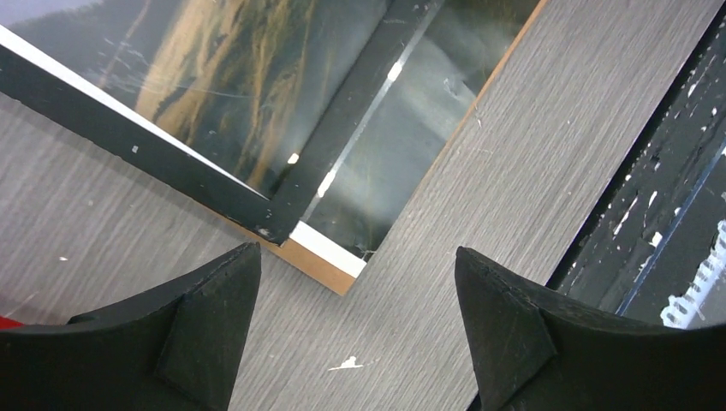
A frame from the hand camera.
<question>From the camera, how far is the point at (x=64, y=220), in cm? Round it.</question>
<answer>21</answer>
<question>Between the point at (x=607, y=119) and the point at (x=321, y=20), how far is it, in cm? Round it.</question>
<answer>22</answer>
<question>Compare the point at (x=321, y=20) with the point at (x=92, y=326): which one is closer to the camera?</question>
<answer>point at (x=92, y=326)</answer>
